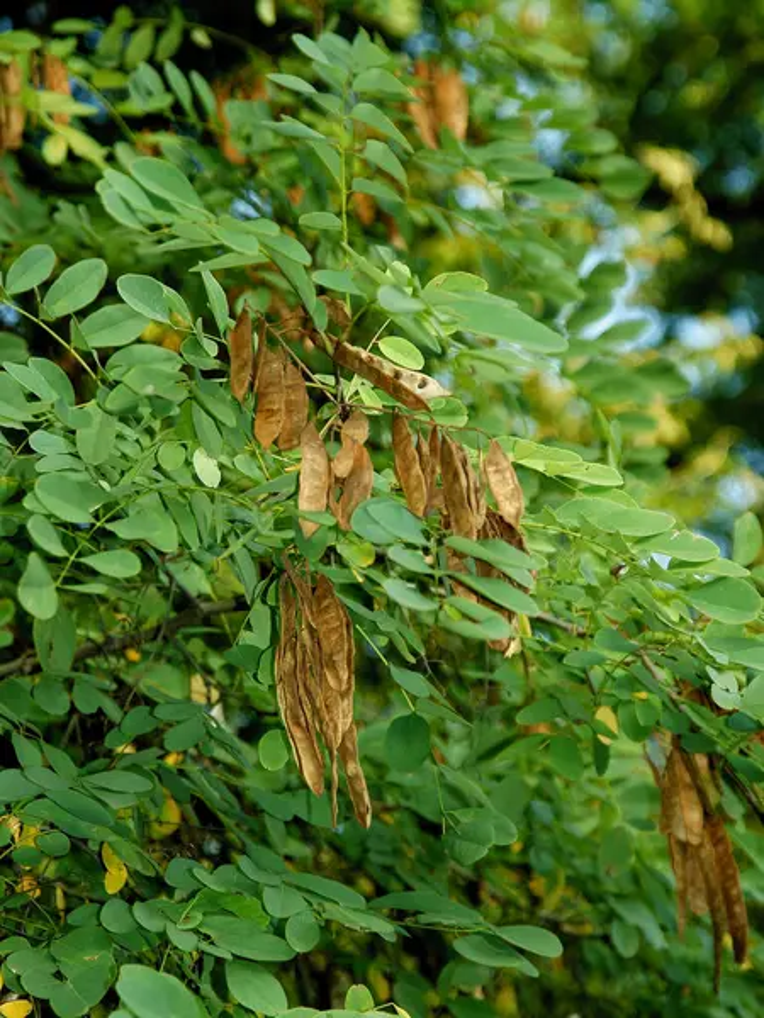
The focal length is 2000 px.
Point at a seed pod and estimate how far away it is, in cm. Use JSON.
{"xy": [296, 694], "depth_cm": 74.7}
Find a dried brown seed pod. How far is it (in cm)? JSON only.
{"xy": [389, 375], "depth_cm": 73.2}
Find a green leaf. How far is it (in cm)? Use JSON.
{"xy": [496, 319], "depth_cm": 73.5}
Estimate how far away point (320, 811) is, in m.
0.949
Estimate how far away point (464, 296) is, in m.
0.736
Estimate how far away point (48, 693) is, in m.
0.899
